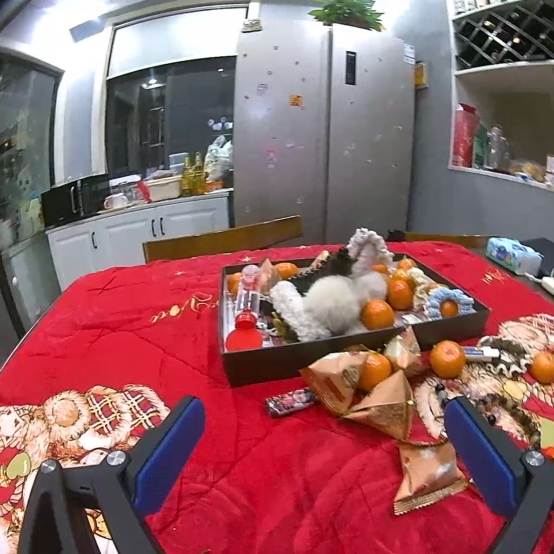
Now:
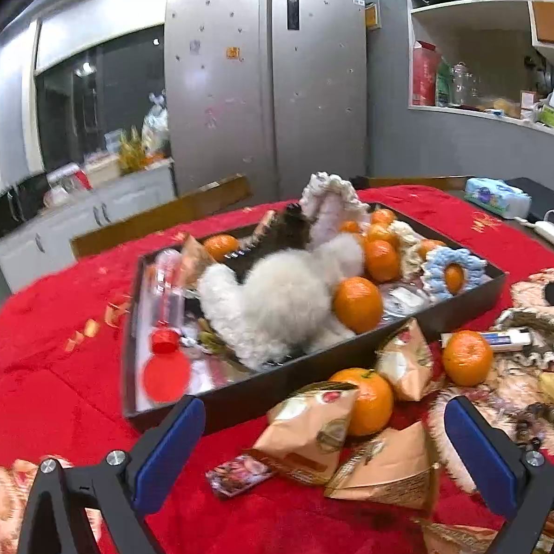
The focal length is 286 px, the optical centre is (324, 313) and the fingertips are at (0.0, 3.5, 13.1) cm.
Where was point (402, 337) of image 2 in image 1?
[401, 335]
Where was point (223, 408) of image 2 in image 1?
[284, 360]
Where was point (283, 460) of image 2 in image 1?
[321, 382]
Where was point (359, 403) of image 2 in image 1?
[368, 366]
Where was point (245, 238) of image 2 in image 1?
[305, 267]
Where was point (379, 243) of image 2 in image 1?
[399, 282]
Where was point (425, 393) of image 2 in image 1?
[412, 371]
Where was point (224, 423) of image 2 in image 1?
[282, 373]
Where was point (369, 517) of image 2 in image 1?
[366, 438]
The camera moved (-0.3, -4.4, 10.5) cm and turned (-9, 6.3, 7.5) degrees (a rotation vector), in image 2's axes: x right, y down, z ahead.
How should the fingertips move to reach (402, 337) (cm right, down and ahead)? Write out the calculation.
Same point in image 1: (401, 335)
Lens distortion: small
Without the rotation = (401, 335) rotated by (9, -6.3, -7.5) degrees = (368, 282)
Parallax in y = 282 - 337 = -55 px
Pixels from centre = 282 - 313 = -31 px
Depth = (focal length * move down - pixels from centre * move ahead) / parallax = (286 * (-4.4) - (-31) * 10.5) / (-55) = (-1258.4 - (-325.5)) / (-55) = -932.9 / (-55) = 17.0 cm
Right of the camera = (x - centre x) * depth / focal length = (402 - 324) * 17.0 / 286 = 4.6 cm
Down from the camera = (y - centre y) * depth / focal length = (337 - 313) * 17.0 / 286 = 1.4 cm
Offset = (right, down, depth) - fingertips = (4.6, 1.4, 17.0) - (0.0, 3.5, 13.1) = (4.6, -2.1, 3.9) cm
Between the fingers? no
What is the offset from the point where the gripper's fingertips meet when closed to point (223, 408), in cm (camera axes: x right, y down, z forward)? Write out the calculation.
Same point in image 1: (284, 360)
Lens distortion: too large to triangulate
Depth ~ 14.8 cm
Right of the camera ~ -5.7 cm
Down from the camera ~ 5.4 cm
Offset = (right, down, depth) - fingertips = (-5.7, 5.4, 14.8) - (0.0, 3.5, 13.1) = (-5.7, 1.9, 1.7) cm
Between the fingers? no
